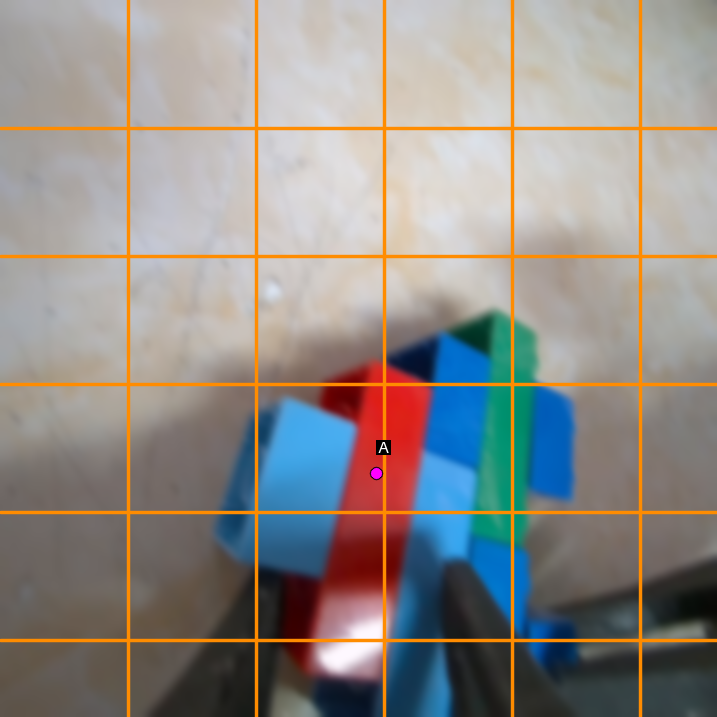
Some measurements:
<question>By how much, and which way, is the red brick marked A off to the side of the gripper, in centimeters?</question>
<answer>right 0.4 centimeters</answer>
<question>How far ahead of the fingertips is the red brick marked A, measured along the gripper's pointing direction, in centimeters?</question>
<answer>0.9 centimeters</answer>
